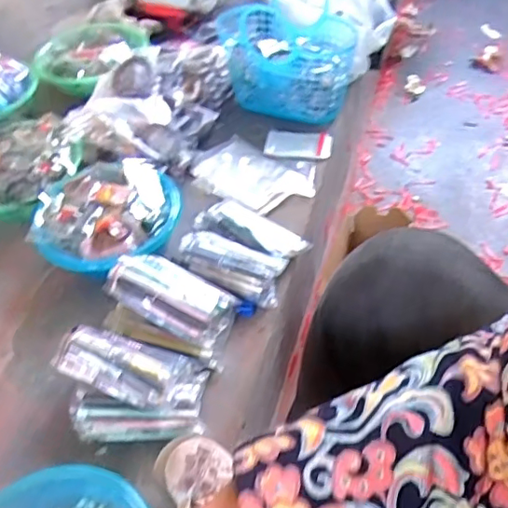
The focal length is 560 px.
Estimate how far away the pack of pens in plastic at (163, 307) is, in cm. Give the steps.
Opposite edges: (113, 266), (228, 329)
True span ~ 18.2 cm
Span in the image = sqrt((228 - 113)**2 + (329 - 266)**2) = 131 px
Distance = focal length * true span / span in the image = 560 * 18.2 / 131 = 77.8 cm
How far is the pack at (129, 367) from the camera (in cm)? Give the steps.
Opposite edges: (57, 349), (202, 395)
True span ~ 19.5 cm
Span in the image = sqrt((202 - 57)**2 + (395 - 349)**2) = 152 px
Distance = focal length * true span / span in the image = 560 * 19.5 / 152 = 71.8 cm
